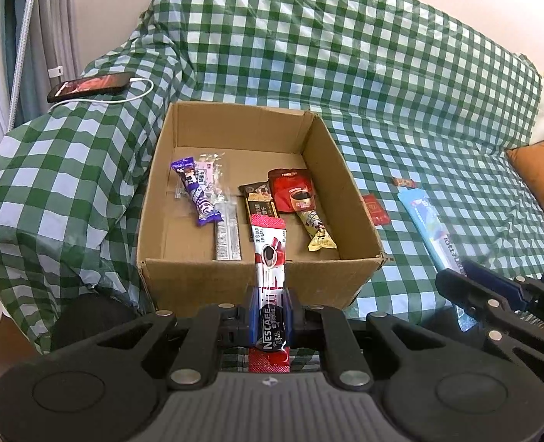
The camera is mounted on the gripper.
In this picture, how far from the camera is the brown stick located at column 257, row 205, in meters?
0.446 meters

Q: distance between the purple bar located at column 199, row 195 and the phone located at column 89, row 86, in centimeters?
29.6 centimeters

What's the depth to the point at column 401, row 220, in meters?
0.552 meters

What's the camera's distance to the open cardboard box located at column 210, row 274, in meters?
0.281 meters

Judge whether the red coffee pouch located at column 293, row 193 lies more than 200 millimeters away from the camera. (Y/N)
Y

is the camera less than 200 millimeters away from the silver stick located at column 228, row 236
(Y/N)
N

